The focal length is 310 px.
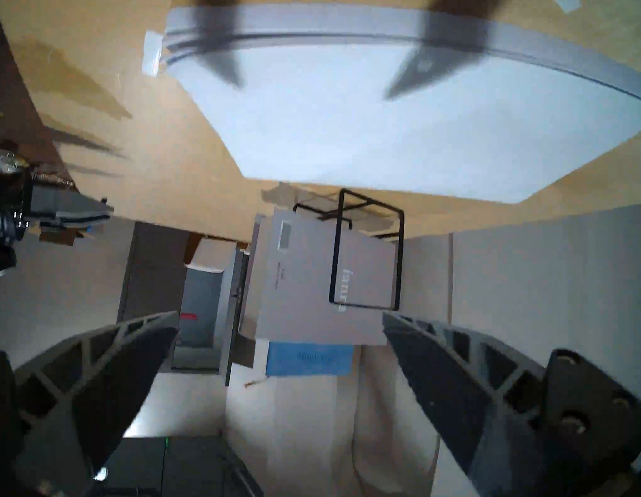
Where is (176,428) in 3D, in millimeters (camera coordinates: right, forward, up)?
(-1875, 3736, -2436)

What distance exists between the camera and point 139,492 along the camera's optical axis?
3.585 m

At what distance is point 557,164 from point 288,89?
0.219 m

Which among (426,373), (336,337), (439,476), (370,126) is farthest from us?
(439,476)

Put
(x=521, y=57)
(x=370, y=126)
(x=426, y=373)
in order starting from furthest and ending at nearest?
(x=370, y=126) > (x=521, y=57) > (x=426, y=373)

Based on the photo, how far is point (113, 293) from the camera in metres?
3.376

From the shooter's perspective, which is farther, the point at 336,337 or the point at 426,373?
the point at 336,337

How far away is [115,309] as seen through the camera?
3.382m

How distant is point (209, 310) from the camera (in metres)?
6.003

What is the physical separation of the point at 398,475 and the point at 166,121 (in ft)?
6.945

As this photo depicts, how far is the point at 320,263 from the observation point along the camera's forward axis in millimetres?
371

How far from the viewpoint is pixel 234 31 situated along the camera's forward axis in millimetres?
139

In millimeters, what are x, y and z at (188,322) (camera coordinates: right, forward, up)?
(-2580, 5764, -1486)

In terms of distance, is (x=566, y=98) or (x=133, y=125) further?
(x=133, y=125)

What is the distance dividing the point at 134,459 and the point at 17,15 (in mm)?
5745

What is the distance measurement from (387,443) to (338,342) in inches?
71.50

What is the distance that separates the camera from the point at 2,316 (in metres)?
2.648

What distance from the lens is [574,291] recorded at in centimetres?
103.0

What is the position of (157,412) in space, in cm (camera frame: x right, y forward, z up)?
(-207.1, 360.4, -216.0)

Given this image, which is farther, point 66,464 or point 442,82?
point 442,82

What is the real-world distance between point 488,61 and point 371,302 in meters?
0.310

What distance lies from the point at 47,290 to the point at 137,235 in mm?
1244

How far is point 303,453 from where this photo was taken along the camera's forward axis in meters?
2.158
